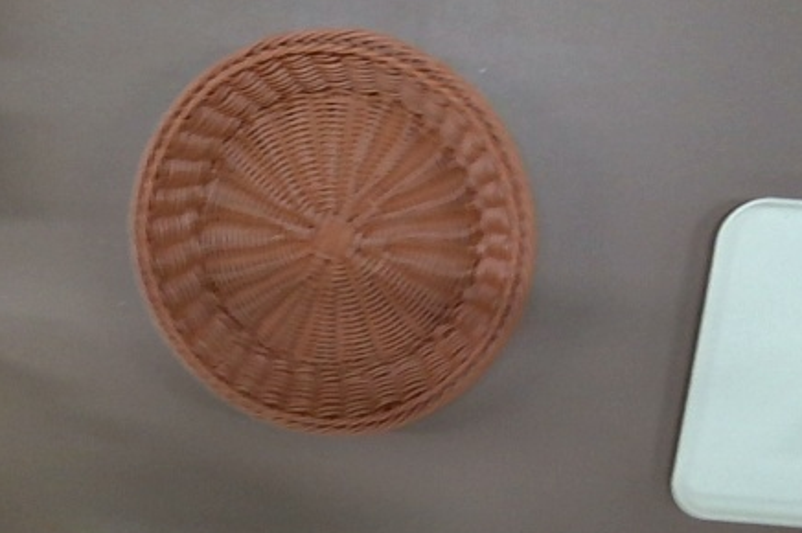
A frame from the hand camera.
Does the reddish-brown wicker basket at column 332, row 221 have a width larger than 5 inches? yes
